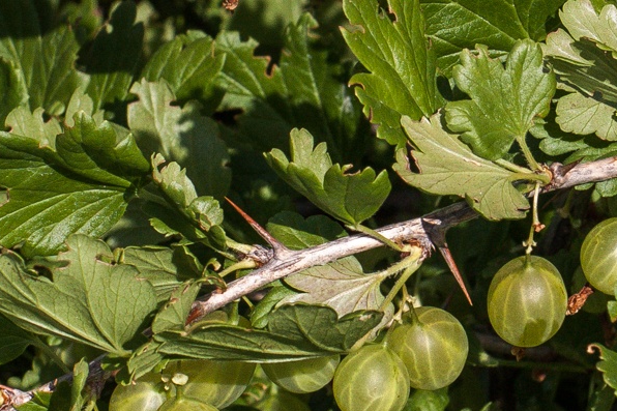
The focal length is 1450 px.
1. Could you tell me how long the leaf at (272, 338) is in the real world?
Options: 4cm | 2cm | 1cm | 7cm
4cm
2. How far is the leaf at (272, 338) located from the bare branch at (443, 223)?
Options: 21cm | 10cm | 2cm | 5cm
5cm
